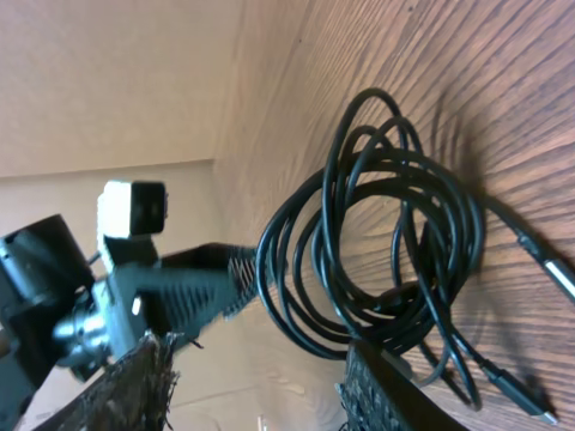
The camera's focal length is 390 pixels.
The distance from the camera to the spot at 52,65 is 56.4 centimeters.
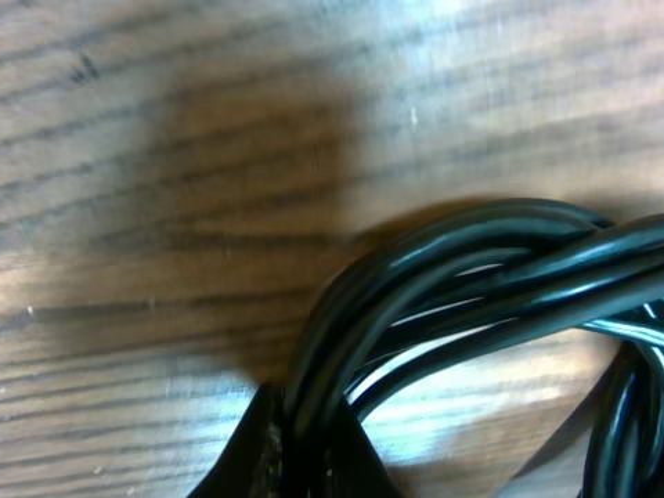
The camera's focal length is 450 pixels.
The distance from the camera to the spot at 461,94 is 8.4 centimeters.
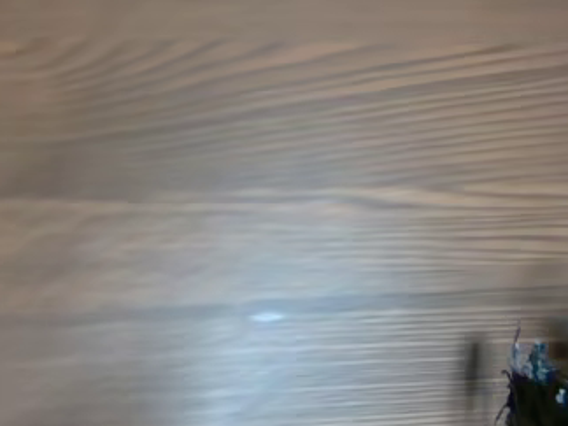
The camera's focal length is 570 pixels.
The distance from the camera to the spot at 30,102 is 36.7 centimeters.
